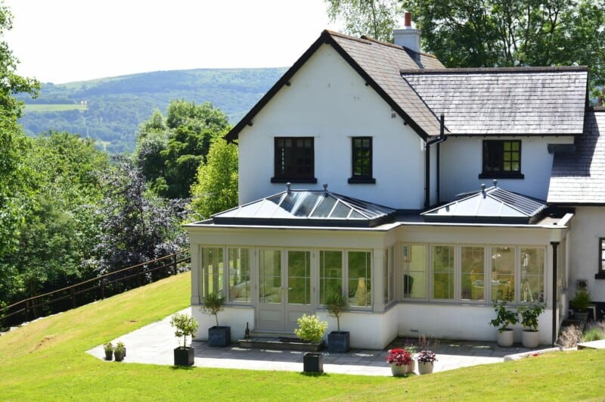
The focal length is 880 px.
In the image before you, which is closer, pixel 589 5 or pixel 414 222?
pixel 414 222

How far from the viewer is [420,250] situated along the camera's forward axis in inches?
976

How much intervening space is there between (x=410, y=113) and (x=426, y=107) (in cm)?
255

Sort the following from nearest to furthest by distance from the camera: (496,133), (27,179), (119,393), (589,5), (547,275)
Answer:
(119,393) → (547,275) → (496,133) → (27,179) → (589,5)

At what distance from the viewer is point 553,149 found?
27.8 m

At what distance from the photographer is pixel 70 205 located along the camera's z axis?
4622 centimetres

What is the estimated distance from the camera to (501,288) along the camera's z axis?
2416cm

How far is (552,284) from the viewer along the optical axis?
23.5 m

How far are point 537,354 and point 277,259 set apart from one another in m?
7.54

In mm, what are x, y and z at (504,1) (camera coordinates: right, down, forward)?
(10915, -10771, 47688)

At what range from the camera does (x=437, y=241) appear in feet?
80.3

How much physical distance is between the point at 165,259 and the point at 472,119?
56.7 feet

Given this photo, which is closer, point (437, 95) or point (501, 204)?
point (501, 204)

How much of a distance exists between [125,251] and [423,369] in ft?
76.0

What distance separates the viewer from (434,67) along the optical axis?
3675 cm

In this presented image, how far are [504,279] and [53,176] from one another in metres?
40.1

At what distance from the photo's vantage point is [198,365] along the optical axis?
2230cm

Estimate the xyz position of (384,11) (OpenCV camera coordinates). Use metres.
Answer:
(4.83, -11.12, 51.78)

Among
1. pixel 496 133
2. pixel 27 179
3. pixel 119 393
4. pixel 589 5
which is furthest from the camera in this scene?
pixel 589 5

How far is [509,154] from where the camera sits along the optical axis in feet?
93.4

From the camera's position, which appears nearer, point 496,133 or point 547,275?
point 547,275

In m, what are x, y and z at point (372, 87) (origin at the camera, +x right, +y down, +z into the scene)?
(2.15, -3.48, 27.03)

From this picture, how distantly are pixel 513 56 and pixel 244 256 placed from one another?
97.6ft
